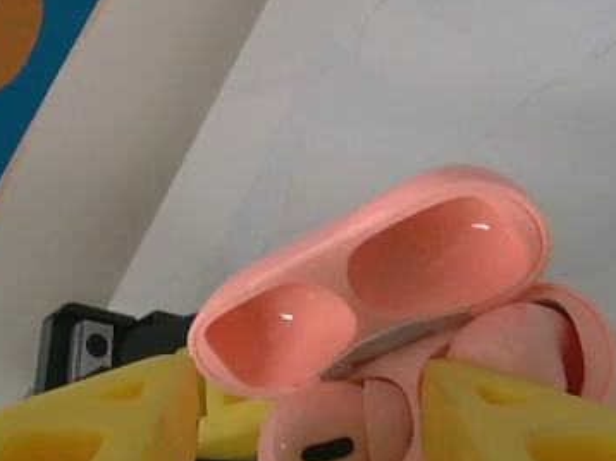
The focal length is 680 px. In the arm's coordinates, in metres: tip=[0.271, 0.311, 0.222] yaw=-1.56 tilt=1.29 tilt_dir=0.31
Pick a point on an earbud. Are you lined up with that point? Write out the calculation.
Earbud: at (343, 432)
Where the gripper would land if it went straight down: (370, 410)
Error right in the image ≈ -0.005 m
Error up in the image ≈ -0.003 m
Image right, in the arm's axes = (cos(yaw), sin(yaw)) = (cos(-1.56), sin(-1.56)) = (0.011, -1.000)
Image up, in the arm's axes = (-sin(yaw), cos(yaw)) = (1.000, 0.011)
Move = error right × image right + error up × image up = -0.005 × (0.011, -1.000) + (-0.003) × (1.000, 0.011) = (-0.003, 0.005) m
Target = tip + move = (0.271, 0.311) + (-0.003, 0.005) = (0.268, 0.316) m
Length of the move = √((-0.003)² + 0.005²) = 0.006 m
Lined up (within 0.02 m)? 0.006 < 0.02, so yes
